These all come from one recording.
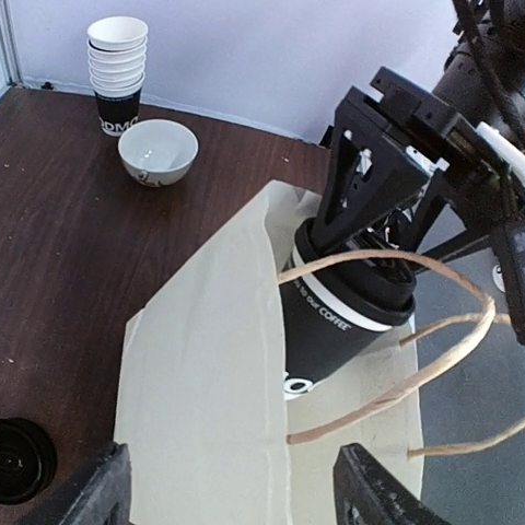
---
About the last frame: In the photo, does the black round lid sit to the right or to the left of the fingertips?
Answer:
left
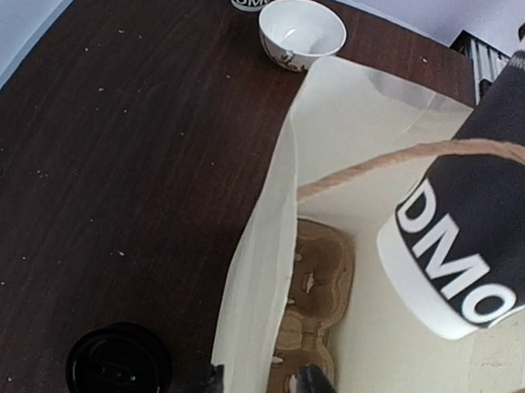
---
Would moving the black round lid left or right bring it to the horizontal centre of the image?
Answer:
right
